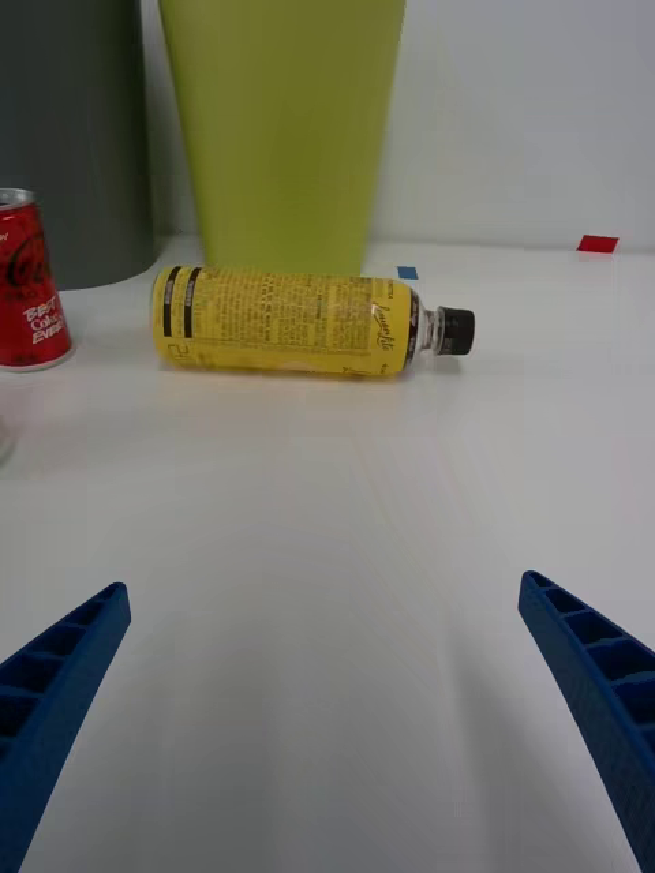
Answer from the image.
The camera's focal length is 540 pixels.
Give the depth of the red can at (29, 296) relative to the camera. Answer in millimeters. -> 331 mm from the camera.
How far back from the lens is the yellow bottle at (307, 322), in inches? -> Approximately 13.0 in.
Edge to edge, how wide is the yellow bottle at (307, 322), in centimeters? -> Best guess: 6.4 cm.
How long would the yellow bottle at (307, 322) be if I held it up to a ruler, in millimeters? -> Looks like 204 mm.
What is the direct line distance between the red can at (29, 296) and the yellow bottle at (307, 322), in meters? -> roughly 0.174 m
